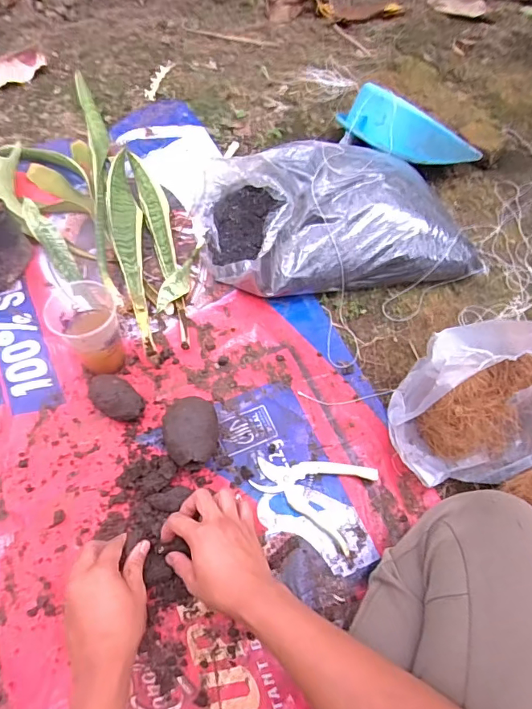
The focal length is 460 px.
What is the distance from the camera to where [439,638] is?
398 mm

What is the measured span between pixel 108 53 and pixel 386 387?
1.337 metres

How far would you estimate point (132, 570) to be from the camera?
0.503 meters

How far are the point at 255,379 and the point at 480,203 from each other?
0.619 meters

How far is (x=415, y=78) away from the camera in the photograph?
1235 millimetres

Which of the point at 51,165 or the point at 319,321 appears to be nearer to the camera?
the point at 319,321

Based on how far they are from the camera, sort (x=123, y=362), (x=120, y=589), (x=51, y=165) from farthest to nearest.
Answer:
(x=51, y=165)
(x=123, y=362)
(x=120, y=589)

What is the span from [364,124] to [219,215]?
1.155ft

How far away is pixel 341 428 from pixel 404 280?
27.6 centimetres

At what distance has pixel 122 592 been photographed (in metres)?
0.453

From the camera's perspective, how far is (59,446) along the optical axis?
0.634 m

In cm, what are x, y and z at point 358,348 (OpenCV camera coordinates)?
(14.4, -0.9, 71.5)

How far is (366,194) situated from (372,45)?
1018mm

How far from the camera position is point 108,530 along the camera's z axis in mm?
572

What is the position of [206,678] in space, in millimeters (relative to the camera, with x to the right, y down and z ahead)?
(-66, 357, 503)

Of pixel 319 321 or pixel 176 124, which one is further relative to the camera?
pixel 176 124

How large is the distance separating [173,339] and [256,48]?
117.2 centimetres

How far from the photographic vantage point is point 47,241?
83.7 centimetres

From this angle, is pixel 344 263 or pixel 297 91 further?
pixel 297 91

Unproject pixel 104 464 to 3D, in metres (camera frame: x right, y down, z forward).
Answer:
(-0.220, 0.149, 0.620)

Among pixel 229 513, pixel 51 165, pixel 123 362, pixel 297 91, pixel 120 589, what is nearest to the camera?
pixel 120 589

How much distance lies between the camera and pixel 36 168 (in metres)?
0.991

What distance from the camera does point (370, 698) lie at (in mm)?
343
